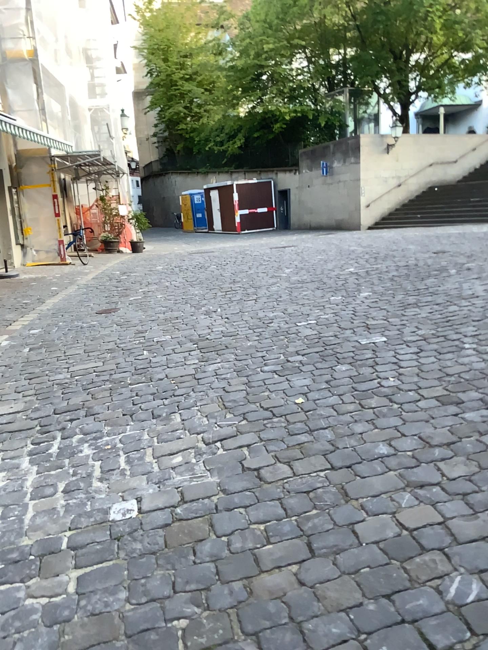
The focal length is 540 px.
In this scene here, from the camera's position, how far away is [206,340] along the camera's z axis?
484 centimetres

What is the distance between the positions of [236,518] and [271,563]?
32cm

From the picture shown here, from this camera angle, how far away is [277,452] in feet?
8.81

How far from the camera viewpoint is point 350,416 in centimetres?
297

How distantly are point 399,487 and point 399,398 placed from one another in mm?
938

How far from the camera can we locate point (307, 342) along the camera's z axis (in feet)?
14.6

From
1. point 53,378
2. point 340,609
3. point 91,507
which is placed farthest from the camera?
point 53,378

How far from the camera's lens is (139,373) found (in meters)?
4.16

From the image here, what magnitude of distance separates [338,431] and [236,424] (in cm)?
59

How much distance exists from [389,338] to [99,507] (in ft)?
8.82

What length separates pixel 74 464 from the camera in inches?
113

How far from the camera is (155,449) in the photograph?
2891 millimetres

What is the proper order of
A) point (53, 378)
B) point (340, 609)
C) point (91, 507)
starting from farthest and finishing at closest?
point (53, 378), point (91, 507), point (340, 609)

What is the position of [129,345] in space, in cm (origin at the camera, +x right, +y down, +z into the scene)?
(-104, 25, 496)

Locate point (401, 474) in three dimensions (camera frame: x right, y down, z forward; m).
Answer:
(0.69, 0.68, 2.34)

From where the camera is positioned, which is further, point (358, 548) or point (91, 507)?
point (91, 507)

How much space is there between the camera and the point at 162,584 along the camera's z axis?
1.88 m

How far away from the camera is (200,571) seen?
1918 millimetres

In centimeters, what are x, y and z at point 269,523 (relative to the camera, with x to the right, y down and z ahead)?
(10, 81, 213)

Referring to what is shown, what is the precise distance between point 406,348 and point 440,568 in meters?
2.35

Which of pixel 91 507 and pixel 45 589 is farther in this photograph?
pixel 91 507

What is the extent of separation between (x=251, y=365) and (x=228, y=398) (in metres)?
0.62
